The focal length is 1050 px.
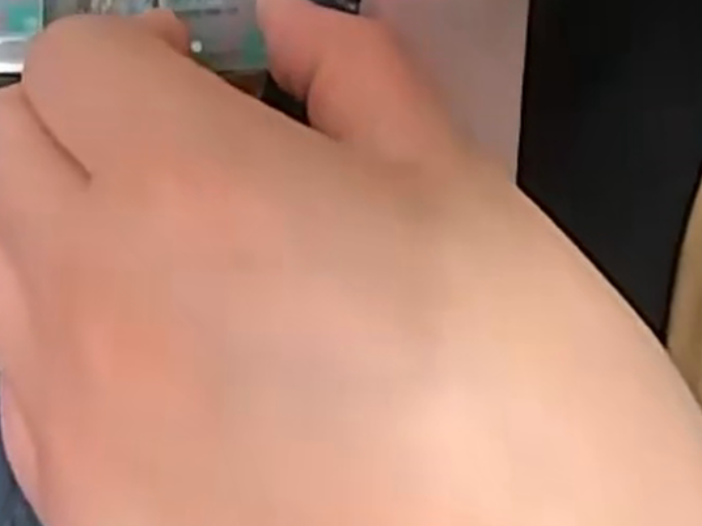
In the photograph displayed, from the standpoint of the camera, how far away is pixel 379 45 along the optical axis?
0.173m

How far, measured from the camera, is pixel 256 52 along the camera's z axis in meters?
0.188

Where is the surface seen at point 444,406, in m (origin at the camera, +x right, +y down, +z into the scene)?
(0.011, 0.017, 0.131)

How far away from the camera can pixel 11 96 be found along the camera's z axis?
0.496ft

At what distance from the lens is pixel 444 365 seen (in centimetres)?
13.0

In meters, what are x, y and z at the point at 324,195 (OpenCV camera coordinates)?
(-0.003, -0.008, 0.130)

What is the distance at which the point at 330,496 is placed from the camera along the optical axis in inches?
5.27

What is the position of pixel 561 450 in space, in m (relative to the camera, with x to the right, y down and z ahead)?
(0.025, 0.022, 0.134)

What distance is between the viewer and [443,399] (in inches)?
5.14

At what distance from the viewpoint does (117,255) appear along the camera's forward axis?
127mm

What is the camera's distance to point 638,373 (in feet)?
0.488

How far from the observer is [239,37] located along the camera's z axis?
18.9 cm
